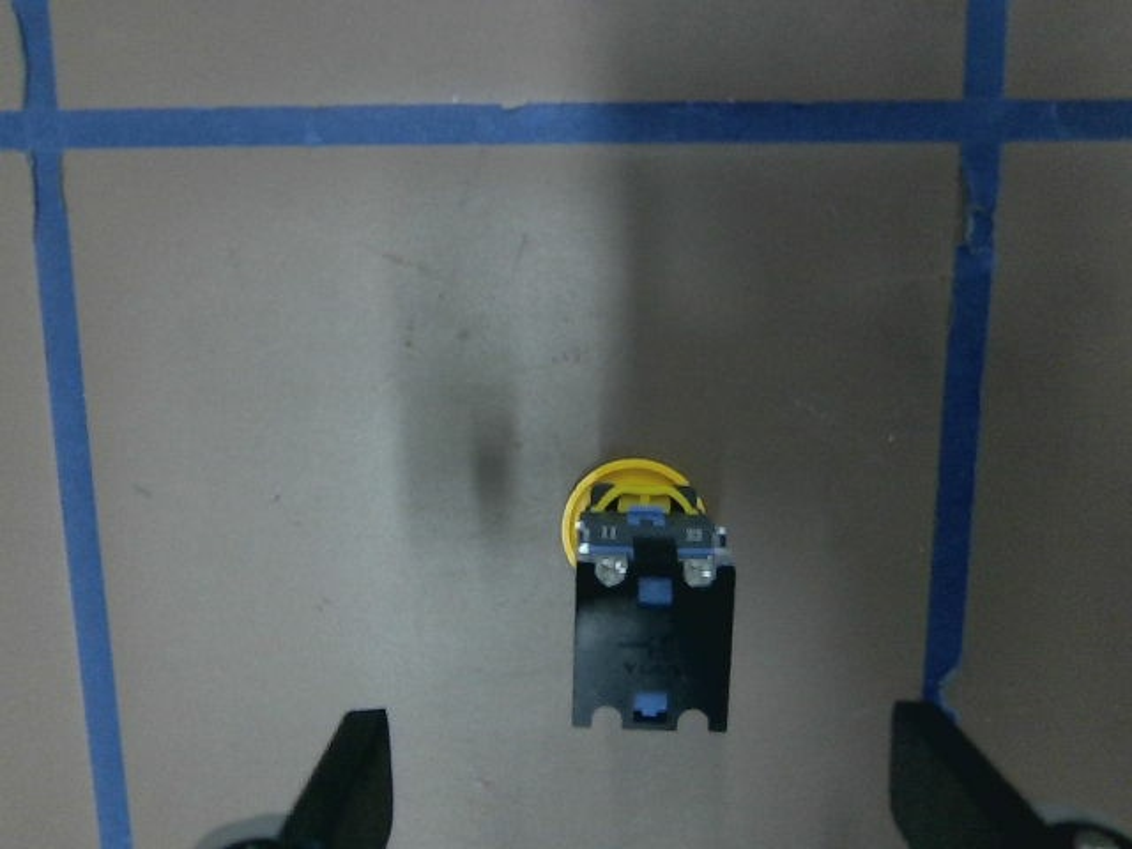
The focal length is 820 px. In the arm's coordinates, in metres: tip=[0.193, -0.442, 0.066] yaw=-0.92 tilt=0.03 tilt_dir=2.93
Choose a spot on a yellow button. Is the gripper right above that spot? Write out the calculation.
Yellow button: at (646, 611)
Going straight down, the gripper lands at: (634, 722)
Gap right in the picture ≈ 0.002 m
Gap up in the picture ≈ 0.024 m
Picture right, in the arm's axes = (cos(yaw), sin(yaw)) = (cos(-0.92), sin(-0.92)) = (0.606, -0.796)
Picture up, in the arm's axes = (-sin(yaw), cos(yaw)) = (0.796, 0.606)
Move = gap right * picture right + gap up * picture up = 0.002 * (0.606, -0.796) + 0.024 * (0.796, 0.606) = (0.020, 0.013) m
Target = tip + move = (0.193, -0.442) + (0.020, 0.013) = (0.213, -0.429) m
Distance to move = sqrt(0.020^2 + 0.013^2) = 0.024 m
Lined up (within 0.02 m)? 0.024 >= 0.02, so no
